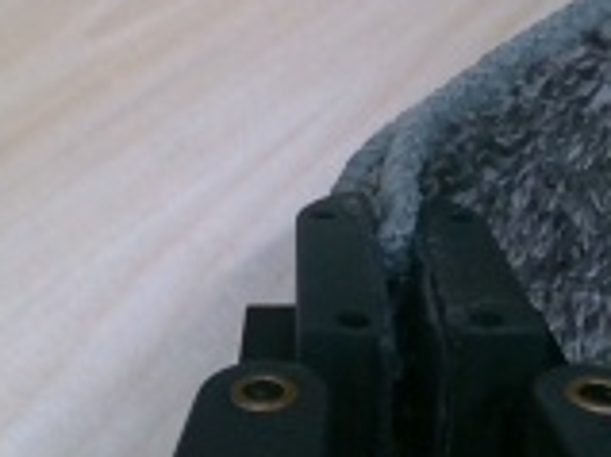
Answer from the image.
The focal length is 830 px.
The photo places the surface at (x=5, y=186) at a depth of 18.4 centimetres.
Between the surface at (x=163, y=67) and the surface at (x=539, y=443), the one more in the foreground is the surface at (x=539, y=443).
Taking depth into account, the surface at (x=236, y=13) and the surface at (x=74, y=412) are 10.4 centimetres apart.
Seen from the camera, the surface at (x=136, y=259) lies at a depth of 17.6 centimetres.
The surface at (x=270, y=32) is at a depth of 20.4 centimetres.
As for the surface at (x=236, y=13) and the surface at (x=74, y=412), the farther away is the surface at (x=236, y=13).
